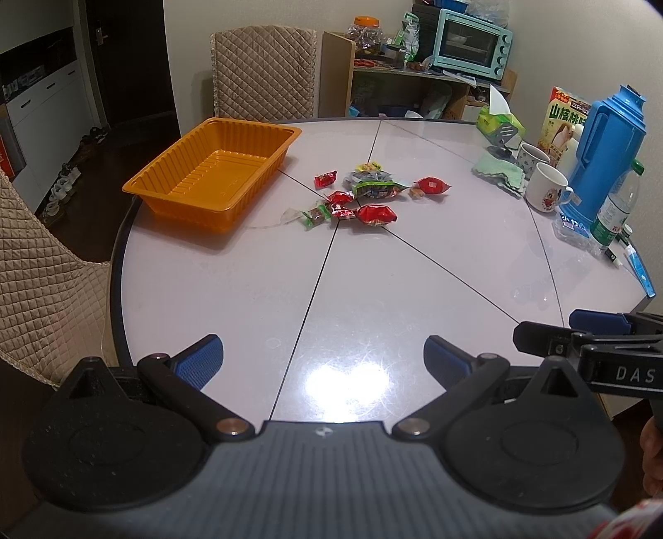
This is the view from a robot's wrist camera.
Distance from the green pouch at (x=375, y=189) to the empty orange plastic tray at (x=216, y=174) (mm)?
It's about 294 mm.
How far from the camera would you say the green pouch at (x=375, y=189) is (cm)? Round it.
About 49 cm.
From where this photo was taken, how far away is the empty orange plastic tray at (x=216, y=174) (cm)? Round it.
Depth: 54 cm.
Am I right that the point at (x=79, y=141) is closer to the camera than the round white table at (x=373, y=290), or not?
no
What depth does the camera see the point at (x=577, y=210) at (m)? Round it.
The point at (x=577, y=210) sits about 0.52 m away.
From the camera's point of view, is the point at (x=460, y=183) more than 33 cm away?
yes
